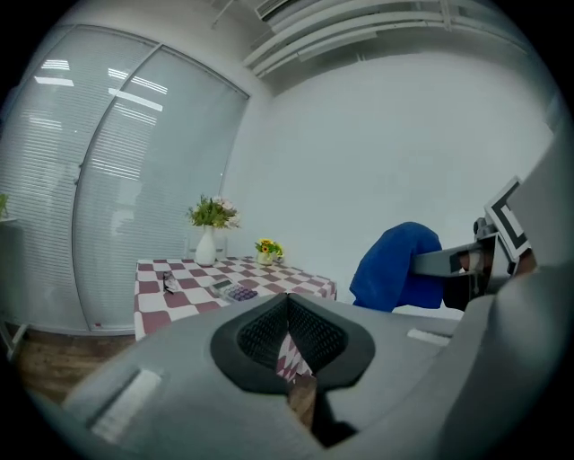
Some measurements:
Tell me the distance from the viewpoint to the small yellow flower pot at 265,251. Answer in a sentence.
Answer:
The distance between the lens and the small yellow flower pot at 265,251 is 0.802 metres.
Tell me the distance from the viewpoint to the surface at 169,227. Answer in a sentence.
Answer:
The distance between the lens and the surface at 169,227 is 0.828 metres.
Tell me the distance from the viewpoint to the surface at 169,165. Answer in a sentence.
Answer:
The distance between the lens and the surface at 169,165 is 0.759 metres.
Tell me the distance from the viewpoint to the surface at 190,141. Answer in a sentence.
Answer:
The distance between the lens and the surface at 190,141 is 0.832 metres.
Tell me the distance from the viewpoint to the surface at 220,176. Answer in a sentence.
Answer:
The distance between the lens and the surface at 220,176 is 1.094 metres.
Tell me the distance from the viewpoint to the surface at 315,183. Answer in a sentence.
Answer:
The distance between the lens and the surface at 315,183 is 0.844 metres.
